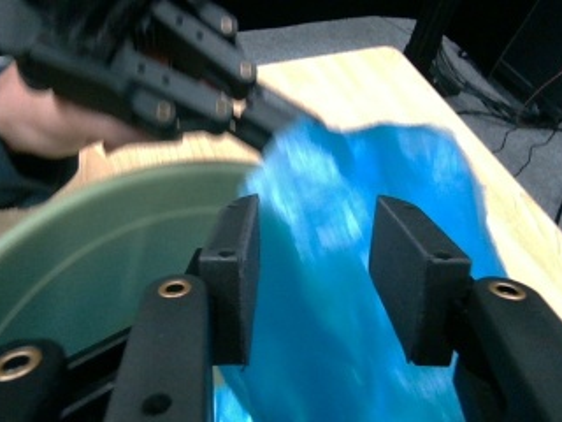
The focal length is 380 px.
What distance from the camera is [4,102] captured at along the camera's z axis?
0.194m

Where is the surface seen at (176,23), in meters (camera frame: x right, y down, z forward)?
(-0.045, -0.081, 0.164)

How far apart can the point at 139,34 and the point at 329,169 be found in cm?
10.1

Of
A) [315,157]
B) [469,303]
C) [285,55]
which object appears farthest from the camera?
[285,55]

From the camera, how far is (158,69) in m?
0.153

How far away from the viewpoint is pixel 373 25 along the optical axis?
5.092ft

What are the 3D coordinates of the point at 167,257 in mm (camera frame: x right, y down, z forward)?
(-64, 26, 216)

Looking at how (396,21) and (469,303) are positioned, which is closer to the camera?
(469,303)

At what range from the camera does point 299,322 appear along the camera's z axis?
0.146 meters

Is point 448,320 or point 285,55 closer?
point 448,320

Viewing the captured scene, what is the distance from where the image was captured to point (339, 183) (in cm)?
15.2

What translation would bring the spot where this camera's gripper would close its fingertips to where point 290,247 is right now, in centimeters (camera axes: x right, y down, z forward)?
(-0.4, 0.7, 3.4)

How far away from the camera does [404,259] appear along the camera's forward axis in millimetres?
82

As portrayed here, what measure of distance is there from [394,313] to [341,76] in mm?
532

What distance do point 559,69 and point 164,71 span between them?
154.2 centimetres

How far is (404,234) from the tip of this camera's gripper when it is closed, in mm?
35

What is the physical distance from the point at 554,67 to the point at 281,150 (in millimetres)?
1533

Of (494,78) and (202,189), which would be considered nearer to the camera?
(202,189)

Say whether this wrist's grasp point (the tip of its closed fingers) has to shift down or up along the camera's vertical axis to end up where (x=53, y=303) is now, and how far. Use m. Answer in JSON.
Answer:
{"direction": "down", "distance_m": 0.038}

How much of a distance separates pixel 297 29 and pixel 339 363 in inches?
60.88

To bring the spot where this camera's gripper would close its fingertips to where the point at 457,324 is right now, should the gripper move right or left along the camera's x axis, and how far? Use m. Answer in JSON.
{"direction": "right", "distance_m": 0.025}

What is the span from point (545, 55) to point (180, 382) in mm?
1636

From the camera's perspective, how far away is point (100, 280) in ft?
0.658

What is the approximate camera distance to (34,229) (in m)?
0.160

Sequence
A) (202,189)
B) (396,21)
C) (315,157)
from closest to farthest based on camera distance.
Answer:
(315,157), (202,189), (396,21)

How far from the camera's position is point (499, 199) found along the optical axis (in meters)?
0.456

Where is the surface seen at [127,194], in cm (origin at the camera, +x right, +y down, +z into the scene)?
(-7.4, -0.8, 18.4)
